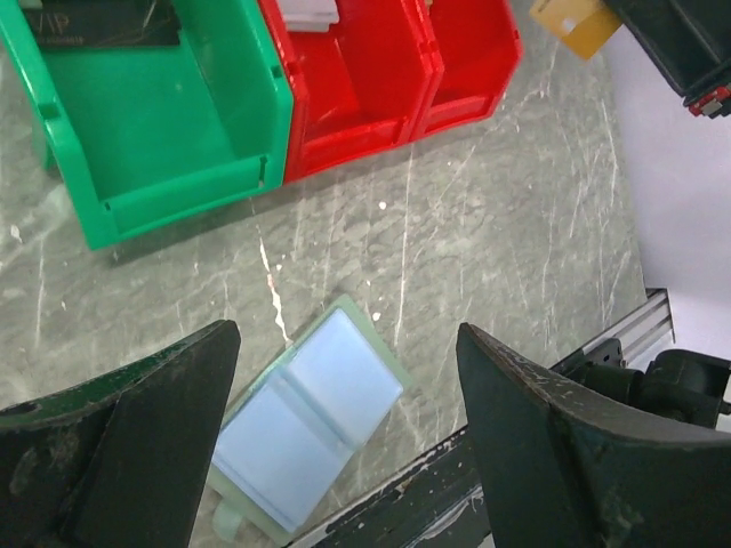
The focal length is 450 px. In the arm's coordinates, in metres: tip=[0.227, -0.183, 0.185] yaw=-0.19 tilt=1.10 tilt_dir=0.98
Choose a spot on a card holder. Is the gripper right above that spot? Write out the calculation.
Card holder: at (308, 418)
Spot straight below the gripper: (204, 324)
Offset right in the picture ≈ 0.075 m
Offset up in the picture ≈ -0.067 m
Picture right, in the arm's axes = (cos(yaw), sin(yaw)) = (cos(-0.19), sin(-0.19)) = (0.982, -0.189)
Picture up, in the arm's axes = (-sin(yaw), cos(yaw)) = (0.189, 0.982)
Move = offset right · picture right + offset up · picture up = 0.075 · (0.982, -0.189) + (-0.067) · (0.189, 0.982) = (0.061, -0.080) m
Goal = tip + move = (0.227, -0.183) + (0.061, -0.080) = (0.288, -0.263) m
Distance to move = √(0.061² + (-0.080)²) = 0.101 m
Lined up (within 0.02 m)? 0.101 ≥ 0.02, so no
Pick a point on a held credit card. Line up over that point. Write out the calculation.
Held credit card: at (570, 21)
Spot straight below the gripper: (204, 324)
Offset right in the picture ≈ 0.181 m
Offset up in the picture ≈ 0.200 m
Picture right, in the arm's axes = (cos(yaw), sin(yaw)) = (cos(-0.19), sin(-0.19)) = (0.982, -0.189)
Picture up, in the arm's axes = (-sin(yaw), cos(yaw)) = (0.189, 0.982)
Move = offset right · picture right + offset up · picture up = 0.181 · (0.982, -0.189) + 0.200 · (0.189, 0.982) = (0.216, 0.162) m
Goal = tip + move = (0.227, -0.183) + (0.216, 0.162) = (0.443, -0.021) m
Distance to move = √(0.216² + 0.162²) = 0.270 m
Lined up to begin with (within 0.02 m)? 0.270 ≥ 0.02, so no
